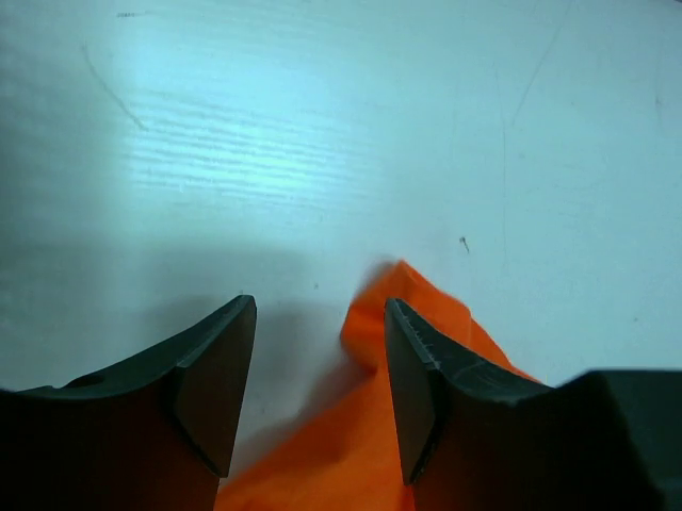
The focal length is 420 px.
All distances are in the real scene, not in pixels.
The estimated distance from the spot at (410, 77) to the spot at (59, 247) is 0.19 m.
From the look of it, the spot at (545, 160) is 0.25 m from the camera.
The spot at (59, 247) appears at a camera distance of 0.17 m.
The spot at (546, 317) appears at a camera distance of 0.26 m.
Looking through the camera, the spot at (562, 449) is about 0.04 m away.
A string stretched from the spot at (418, 108) to the spot at (187, 145) would measure 0.12 m.
